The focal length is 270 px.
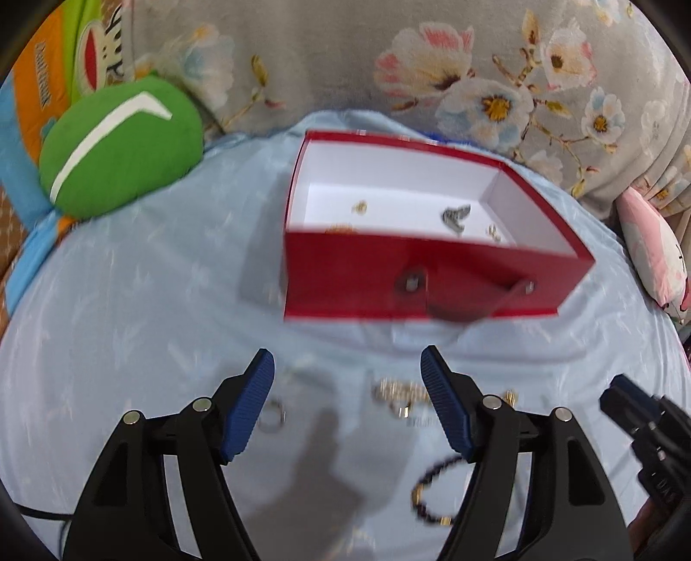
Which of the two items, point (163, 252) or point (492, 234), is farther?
point (492, 234)

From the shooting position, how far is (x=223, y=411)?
0.225 ft

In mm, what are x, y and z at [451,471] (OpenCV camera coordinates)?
(76, 136, 142)

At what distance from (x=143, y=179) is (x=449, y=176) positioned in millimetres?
515

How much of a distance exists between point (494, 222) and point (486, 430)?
1.301 ft

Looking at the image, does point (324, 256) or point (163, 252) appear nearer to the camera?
point (324, 256)

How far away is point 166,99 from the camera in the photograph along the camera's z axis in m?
0.335

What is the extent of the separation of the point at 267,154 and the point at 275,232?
20.1cm

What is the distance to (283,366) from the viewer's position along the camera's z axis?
19.1cm

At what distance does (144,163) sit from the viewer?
324 millimetres

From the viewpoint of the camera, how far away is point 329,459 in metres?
0.146

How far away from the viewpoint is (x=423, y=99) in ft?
1.366

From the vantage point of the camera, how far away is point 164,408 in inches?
5.87

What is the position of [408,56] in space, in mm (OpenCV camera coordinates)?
(112, -401, 340)

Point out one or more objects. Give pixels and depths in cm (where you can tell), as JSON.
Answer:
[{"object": "red box", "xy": [367, 276], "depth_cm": 19.4}, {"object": "dark beaded bracelet", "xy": [432, 488]}, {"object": "gold chain", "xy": [395, 395]}, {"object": "light blue cloth", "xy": [129, 302], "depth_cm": 20.6}, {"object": "green cushion", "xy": [116, 147]}, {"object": "silver ring", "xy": [272, 417]}]

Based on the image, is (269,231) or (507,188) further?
(507,188)

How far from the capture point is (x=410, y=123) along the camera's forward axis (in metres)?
0.468

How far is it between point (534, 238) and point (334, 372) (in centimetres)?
32.4
